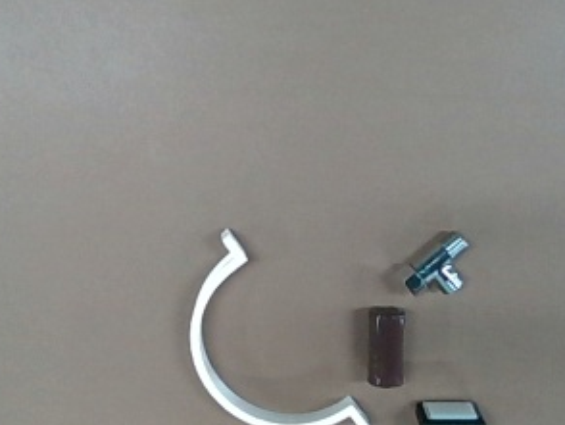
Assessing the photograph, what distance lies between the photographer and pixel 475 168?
60.9 centimetres

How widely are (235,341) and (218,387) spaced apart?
0.04 m

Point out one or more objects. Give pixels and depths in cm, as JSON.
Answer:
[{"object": "black white-faced switch", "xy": [448, 422], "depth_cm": 60.5}]

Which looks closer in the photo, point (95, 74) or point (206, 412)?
point (95, 74)

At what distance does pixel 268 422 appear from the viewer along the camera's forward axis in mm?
615

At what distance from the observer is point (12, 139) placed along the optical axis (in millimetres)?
598

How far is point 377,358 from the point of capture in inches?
23.82

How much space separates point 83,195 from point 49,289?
86 millimetres

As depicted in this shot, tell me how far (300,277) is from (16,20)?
30.9 centimetres

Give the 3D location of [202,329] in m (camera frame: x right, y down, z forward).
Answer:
(-0.068, 0.099, 0.622)

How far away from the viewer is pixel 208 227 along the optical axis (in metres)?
0.61

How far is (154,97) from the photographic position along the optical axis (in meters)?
0.60

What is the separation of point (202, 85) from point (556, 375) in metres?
0.38

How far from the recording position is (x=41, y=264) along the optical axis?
2.007ft

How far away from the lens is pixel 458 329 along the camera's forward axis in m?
0.63

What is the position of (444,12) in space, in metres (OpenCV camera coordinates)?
(0.124, -0.153, 0.593)
